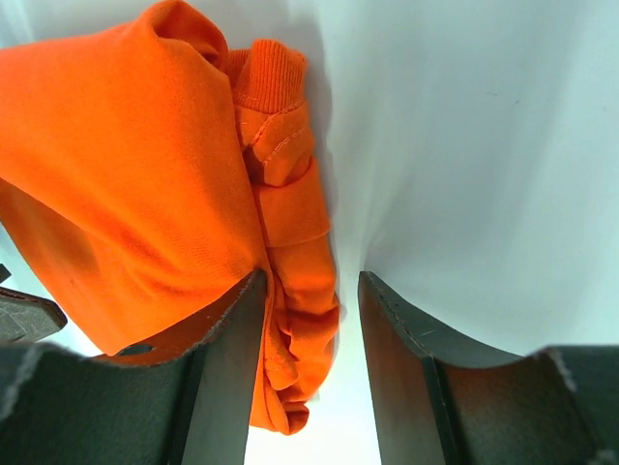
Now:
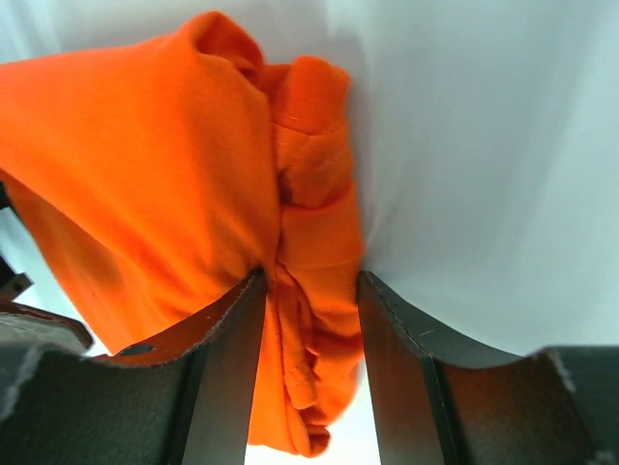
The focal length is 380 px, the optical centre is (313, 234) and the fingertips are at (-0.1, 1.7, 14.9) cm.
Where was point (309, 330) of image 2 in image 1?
[282, 311]
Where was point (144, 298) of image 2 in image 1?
[125, 279]
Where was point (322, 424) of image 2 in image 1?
[300, 401]
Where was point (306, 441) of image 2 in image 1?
[284, 419]
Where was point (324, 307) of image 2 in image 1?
[295, 285]
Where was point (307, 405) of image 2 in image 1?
[286, 385]
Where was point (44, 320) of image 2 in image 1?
[15, 299]
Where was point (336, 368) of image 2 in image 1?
[310, 345]
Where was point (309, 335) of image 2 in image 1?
[282, 316]
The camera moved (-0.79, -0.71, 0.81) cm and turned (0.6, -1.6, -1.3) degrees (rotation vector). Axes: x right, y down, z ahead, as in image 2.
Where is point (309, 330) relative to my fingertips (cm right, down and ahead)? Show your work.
Same point in image 1: (282, 311)
Lens distortion: small
Corrected for the turn = (282, 311) rotated by (-0.6, 1.6, 1.3) degrees = (291, 314)
Disparity in x = 291 - 309 = -18 px
Pixels from centre = 291 - 313 = -22 px
Depth = (focal length · move right - pixels from centre · move ahead) / disparity = (380 · (-0.79) - (-22) · 0.81) / (-18) = (-300.2 - (-17.82)) / (-18) = -282.38 / (-18) = 15.7 cm
Right of the camera = (x - centre x) · depth / focal length = (309 - 313) · 15.7 / 380 = -0.2 cm
Down from the camera = (y - centre y) · depth / focal length = (330 - 234) · 15.7 / 380 = 4.0 cm
From the fingertips = (right, down, depth) - fingertips = (-0.2, 4.0, 15.7) - (-0.1, 1.7, 14.9) = (-0.1, 2.3, 0.8) cm
Would the fingertips close on that exact spot? no
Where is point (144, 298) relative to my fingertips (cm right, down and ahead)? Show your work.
Same point in image 1: (125, 279)
Lens distortion: small
Corrected for the turn = (125, 279) rotated by (-0.6, 1.6, 1.3) degrees = (137, 278)
Disparity in y = 278 - 298 = -20 px
Pixels from centre = 278 - 234 = 44 px
Depth = (focal length · move down - pixels from centre · move ahead) / disparity = (380 · (-0.71) - 44 · 0.81) / (-20) = (-269.8 - 35.64) / (-20) = -305.44 / (-20) = 15.3 cm
Right of the camera = (x - centre x) · depth / focal length = (144 - 313) · 15.3 / 380 = -6.8 cm
Down from the camera = (y - centre y) · depth / focal length = (298 - 234) · 15.3 / 380 = 2.6 cm
From the fingertips = (right, down, depth) - fingertips = (-6.8, 2.6, 15.3) - (-0.1, 1.7, 14.9) = (-6.7, 0.9, 0.4) cm
Would the fingertips close on that exact spot? no
